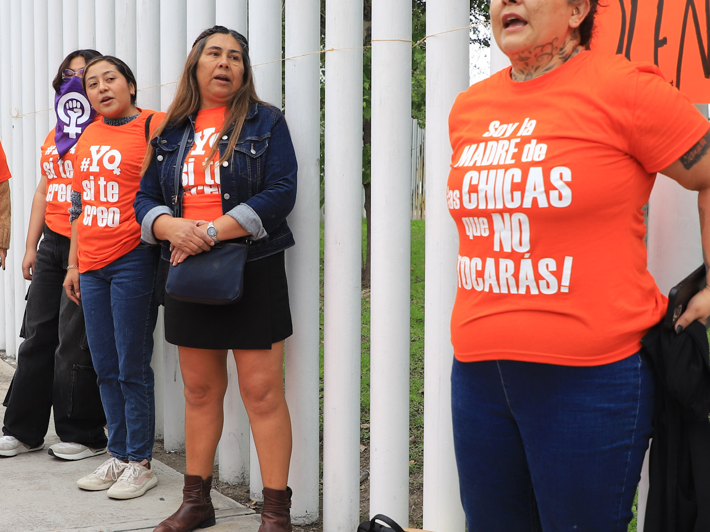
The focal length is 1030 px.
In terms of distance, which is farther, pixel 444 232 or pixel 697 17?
pixel 444 232

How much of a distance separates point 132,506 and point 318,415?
3.01 ft

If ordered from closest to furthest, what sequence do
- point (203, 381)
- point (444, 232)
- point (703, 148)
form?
point (703, 148)
point (444, 232)
point (203, 381)

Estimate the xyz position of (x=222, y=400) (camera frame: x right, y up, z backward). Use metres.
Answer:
(-0.55, -0.55, -4.26)

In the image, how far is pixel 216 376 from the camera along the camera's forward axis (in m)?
4.14

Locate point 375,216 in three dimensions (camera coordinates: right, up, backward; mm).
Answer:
(77, 188, -3875)

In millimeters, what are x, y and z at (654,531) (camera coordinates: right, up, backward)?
(689, -610, -2358)

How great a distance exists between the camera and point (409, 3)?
3774mm

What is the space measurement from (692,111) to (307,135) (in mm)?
2252

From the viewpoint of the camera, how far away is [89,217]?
4.67 m

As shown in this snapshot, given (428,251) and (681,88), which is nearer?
(681,88)

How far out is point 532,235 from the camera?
2.31m

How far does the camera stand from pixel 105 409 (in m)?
4.89

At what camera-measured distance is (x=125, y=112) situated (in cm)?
479

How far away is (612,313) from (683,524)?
1.71 feet

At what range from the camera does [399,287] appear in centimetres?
379

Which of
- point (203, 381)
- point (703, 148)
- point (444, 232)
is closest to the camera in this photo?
point (703, 148)

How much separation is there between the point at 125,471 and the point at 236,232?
151 centimetres

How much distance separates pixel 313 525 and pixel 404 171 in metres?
1.60

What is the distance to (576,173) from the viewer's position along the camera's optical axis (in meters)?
2.23

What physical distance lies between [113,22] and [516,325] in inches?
170

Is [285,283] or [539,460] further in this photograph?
[285,283]

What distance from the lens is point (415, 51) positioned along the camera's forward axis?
9616mm
